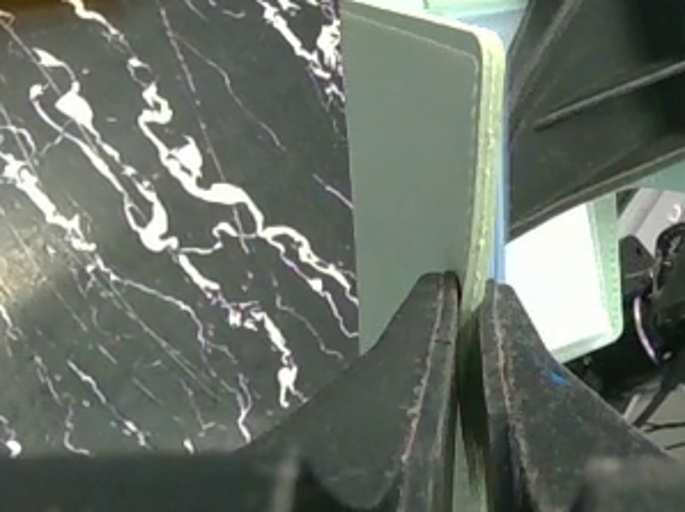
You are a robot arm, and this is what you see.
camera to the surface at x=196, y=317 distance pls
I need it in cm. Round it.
47
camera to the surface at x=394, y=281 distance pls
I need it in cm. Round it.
16
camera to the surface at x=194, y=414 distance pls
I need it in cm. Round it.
46
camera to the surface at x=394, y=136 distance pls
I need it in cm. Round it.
15
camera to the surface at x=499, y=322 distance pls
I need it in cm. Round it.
12
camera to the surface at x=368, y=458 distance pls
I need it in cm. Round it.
8
